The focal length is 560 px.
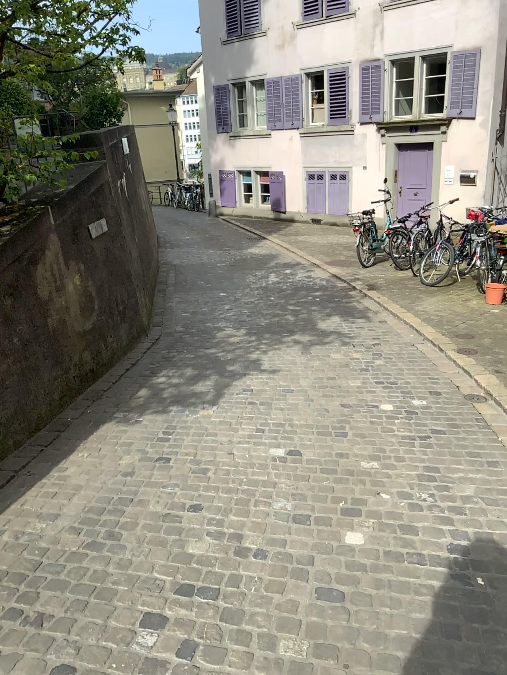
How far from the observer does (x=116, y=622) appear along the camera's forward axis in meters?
2.02

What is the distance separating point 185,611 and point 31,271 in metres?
2.56

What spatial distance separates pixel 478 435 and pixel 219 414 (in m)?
1.74

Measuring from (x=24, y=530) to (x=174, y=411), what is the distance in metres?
1.59

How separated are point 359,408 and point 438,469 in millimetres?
966

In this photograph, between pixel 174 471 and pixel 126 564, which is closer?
pixel 126 564

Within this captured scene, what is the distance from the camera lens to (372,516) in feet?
8.95

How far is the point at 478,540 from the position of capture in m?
2.54

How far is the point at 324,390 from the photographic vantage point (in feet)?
14.7

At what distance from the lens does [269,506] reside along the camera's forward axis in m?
2.82

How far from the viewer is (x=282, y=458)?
334 cm

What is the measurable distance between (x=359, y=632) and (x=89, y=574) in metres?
1.08

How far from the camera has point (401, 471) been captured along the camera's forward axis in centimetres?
317

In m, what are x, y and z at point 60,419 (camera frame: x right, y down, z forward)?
(-1.33, 0.62, 3.91)

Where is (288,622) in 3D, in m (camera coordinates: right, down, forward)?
(0.13, 1.06, 2.05)

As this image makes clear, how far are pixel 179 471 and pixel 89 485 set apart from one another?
49 cm

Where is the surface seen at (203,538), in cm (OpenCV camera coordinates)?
(-22, 94, 255)

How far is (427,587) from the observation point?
2.23m

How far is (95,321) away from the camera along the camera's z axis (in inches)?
191
